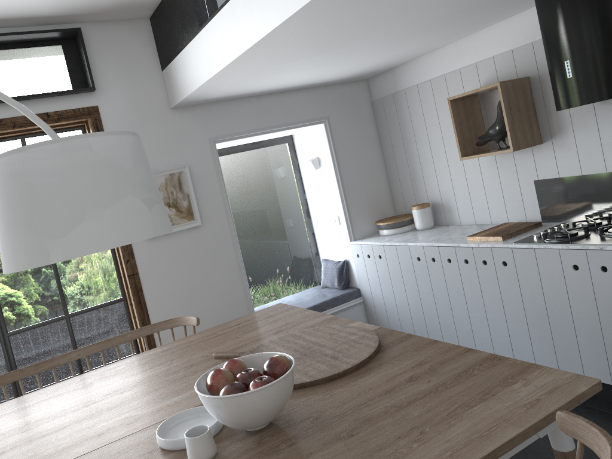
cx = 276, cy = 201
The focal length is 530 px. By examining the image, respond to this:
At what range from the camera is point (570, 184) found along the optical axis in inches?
133

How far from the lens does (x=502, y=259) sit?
328 cm

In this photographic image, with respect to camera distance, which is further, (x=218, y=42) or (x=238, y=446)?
(x=218, y=42)

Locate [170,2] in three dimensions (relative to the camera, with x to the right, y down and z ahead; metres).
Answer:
(-0.71, -1.33, 3.54)

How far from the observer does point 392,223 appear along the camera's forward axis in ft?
14.8

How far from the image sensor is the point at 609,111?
3.08 m

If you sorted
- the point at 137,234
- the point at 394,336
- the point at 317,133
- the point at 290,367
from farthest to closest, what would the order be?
the point at 317,133 → the point at 394,336 → the point at 290,367 → the point at 137,234

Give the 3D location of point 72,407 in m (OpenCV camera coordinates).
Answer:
(-0.82, 0.84, 2.14)

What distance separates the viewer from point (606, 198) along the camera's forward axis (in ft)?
10.5

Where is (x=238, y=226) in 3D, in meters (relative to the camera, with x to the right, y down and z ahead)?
(-0.34, 0.24, 4.86)

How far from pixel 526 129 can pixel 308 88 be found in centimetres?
185

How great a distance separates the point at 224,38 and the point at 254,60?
210 millimetres

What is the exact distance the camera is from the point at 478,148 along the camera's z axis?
3816 millimetres

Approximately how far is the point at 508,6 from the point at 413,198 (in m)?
1.91

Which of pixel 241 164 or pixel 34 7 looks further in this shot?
pixel 241 164

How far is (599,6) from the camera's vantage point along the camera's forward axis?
2.69 metres

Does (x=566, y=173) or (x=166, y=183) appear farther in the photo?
(x=166, y=183)

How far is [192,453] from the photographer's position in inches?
57.4

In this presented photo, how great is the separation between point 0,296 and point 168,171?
1.42m

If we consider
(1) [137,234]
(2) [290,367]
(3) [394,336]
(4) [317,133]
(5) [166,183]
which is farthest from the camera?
(4) [317,133]

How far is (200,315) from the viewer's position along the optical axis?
13.2 feet

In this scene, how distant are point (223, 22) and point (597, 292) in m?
2.48

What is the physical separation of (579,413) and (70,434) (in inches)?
101
